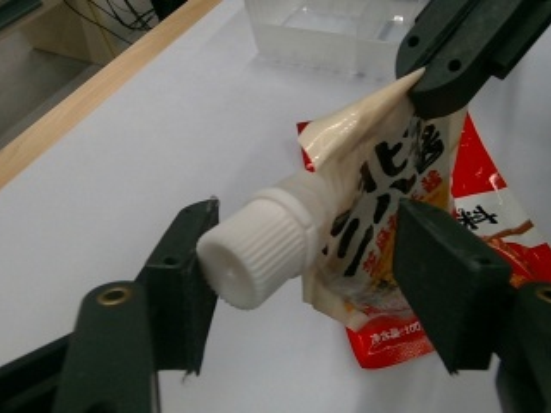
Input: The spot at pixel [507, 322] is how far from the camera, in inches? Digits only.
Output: 2.7
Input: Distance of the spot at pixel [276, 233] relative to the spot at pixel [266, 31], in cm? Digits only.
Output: 39.7
